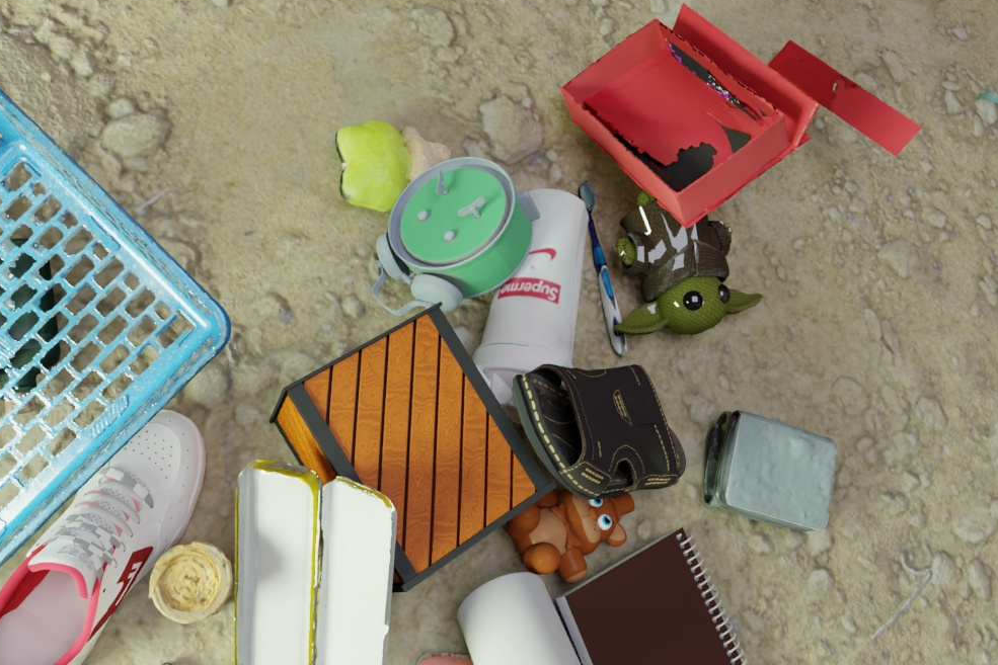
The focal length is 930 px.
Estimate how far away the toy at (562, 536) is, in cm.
83.5
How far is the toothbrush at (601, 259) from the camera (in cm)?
94.5
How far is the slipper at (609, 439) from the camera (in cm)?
79.8
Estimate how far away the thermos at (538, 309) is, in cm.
86.9
